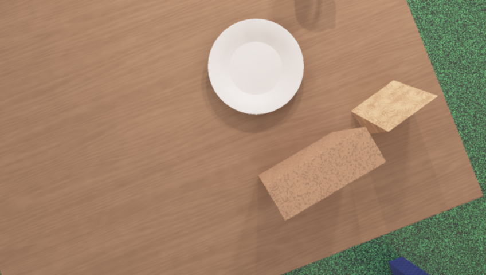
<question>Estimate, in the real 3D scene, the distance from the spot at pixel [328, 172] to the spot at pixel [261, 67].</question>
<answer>32 centimetres.</answer>
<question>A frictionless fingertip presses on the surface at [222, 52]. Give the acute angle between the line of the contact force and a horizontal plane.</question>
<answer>63 deg.</answer>
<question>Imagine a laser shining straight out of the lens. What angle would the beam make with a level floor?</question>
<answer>89 deg.</answer>
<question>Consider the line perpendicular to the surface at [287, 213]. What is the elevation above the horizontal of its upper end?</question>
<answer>90 deg.</answer>
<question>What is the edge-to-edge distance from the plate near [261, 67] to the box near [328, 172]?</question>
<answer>10 centimetres.</answer>
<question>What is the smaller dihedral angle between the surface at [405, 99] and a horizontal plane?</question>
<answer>64 deg.</answer>
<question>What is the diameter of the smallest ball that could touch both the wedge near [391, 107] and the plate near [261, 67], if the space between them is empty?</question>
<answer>12 centimetres.</answer>
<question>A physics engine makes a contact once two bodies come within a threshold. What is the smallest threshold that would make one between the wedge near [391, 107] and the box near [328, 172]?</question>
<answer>6 centimetres.</answer>
